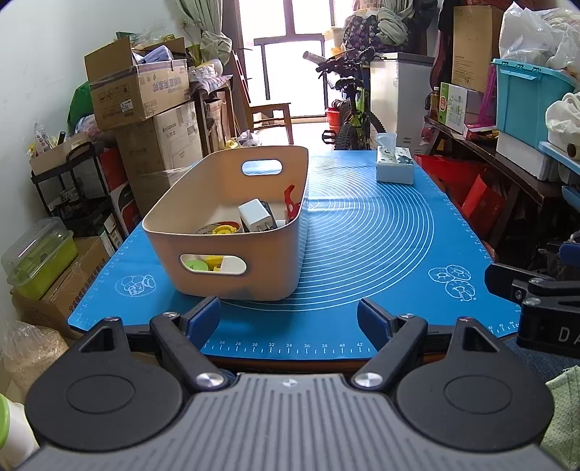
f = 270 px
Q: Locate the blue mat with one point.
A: column 381, row 232
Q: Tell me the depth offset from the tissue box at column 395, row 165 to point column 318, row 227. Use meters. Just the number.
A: -0.099
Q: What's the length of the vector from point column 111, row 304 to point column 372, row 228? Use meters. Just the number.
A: 0.445
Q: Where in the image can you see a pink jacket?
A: Can't see any pink jacket
